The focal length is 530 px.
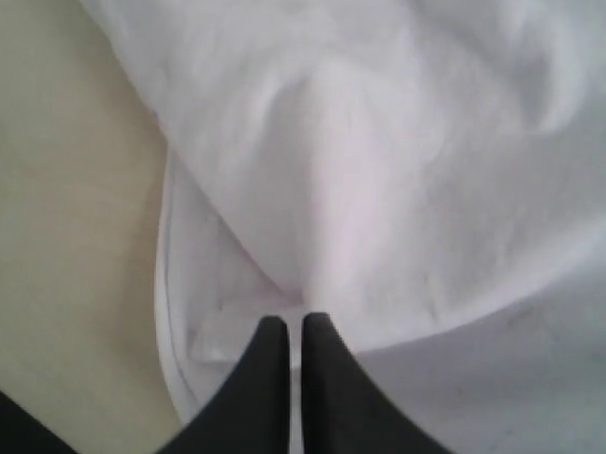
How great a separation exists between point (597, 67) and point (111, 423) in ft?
0.701

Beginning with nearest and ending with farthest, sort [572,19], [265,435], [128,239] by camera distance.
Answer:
[265,435], [572,19], [128,239]

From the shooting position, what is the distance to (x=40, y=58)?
0.726 feet

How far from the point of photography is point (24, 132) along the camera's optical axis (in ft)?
0.735

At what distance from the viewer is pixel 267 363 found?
94 mm

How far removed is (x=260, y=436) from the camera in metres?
0.072

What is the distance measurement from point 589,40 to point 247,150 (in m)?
0.114

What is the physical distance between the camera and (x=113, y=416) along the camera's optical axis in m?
0.210

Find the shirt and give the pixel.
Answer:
(412, 140)

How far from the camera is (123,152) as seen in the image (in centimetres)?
21.0

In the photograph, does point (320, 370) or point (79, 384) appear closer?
point (320, 370)

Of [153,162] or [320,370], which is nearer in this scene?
[320,370]

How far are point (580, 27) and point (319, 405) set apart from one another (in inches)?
5.74

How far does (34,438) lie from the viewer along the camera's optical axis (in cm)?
23.0

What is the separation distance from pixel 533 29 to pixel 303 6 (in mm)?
77

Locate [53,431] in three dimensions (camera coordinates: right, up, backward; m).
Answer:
(-0.103, -0.085, -0.221)

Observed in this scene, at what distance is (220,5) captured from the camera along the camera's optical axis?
192mm

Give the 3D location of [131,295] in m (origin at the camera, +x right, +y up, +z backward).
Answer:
(-0.067, -0.027, -0.208)
